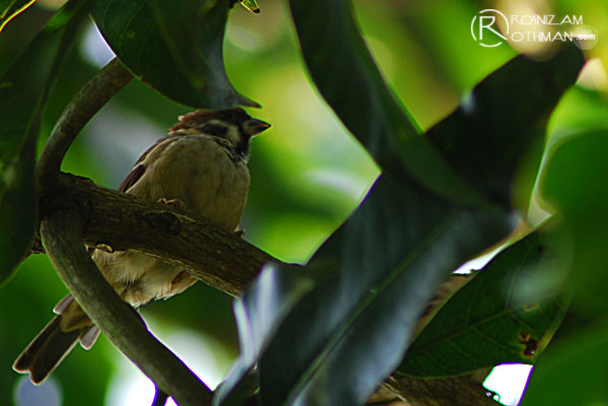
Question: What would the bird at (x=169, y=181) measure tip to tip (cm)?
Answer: It measures roughly 13.0 cm.

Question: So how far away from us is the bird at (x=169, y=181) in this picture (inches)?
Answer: It's roughly 17.3 in from the lens.

